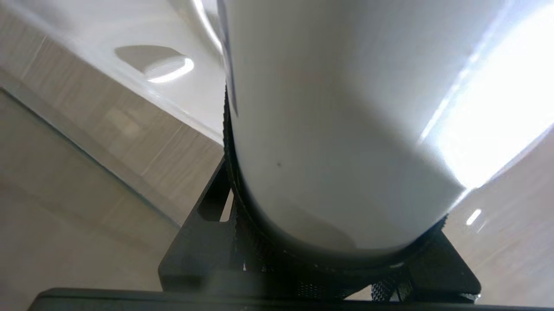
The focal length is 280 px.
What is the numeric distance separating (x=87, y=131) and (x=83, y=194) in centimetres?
15.3

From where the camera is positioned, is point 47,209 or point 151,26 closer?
point 151,26

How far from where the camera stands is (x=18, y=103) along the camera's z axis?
56.8 cm

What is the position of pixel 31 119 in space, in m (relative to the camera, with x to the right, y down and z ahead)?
(-0.512, -0.072, 0.571)

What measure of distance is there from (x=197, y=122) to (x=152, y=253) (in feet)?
1.88

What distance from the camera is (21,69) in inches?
21.50

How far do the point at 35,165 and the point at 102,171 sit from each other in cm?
14.0

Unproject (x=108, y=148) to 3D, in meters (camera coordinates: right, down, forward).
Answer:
(-0.372, -0.014, 0.605)

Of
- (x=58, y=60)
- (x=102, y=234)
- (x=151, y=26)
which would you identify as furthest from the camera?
(x=102, y=234)

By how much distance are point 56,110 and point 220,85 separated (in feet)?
1.73

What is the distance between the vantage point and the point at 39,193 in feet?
2.08

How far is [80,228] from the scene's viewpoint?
2.209 ft

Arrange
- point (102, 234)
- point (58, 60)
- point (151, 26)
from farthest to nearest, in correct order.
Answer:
point (102, 234) → point (58, 60) → point (151, 26)

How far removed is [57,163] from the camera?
0.60 m

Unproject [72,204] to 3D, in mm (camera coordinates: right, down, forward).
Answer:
(-482, 116, 645)

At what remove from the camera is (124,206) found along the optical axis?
2.132 feet

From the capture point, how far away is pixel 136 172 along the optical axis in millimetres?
627

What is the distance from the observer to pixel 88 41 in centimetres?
23.0

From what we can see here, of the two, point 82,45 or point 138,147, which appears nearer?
point 82,45

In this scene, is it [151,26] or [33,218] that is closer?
[151,26]

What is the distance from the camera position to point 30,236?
68.0cm
